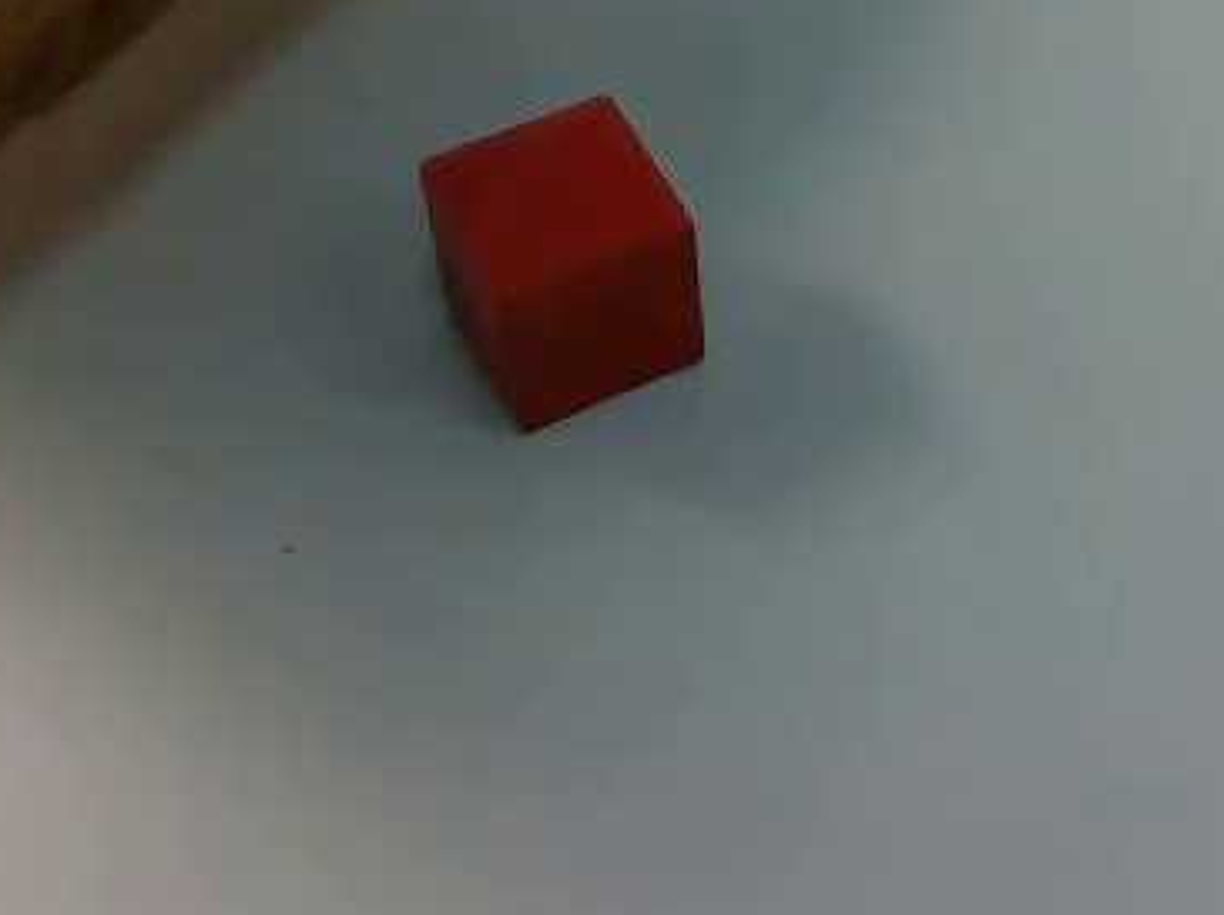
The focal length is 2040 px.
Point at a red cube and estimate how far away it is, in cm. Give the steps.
Position in the image: (568, 263)
Endpoints: (516, 127), (621, 389)
Apparent size = sqrt((621 - 516)^2 + (389 - 127)^2) = 282 px
True size ≈ 6.7 cm
Distance = focal length * true size / apparent size = 2040 * 6.7 / 282 = 48.5 cm
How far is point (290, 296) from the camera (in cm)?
51.9
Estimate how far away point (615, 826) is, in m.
0.42
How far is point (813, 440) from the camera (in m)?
0.49
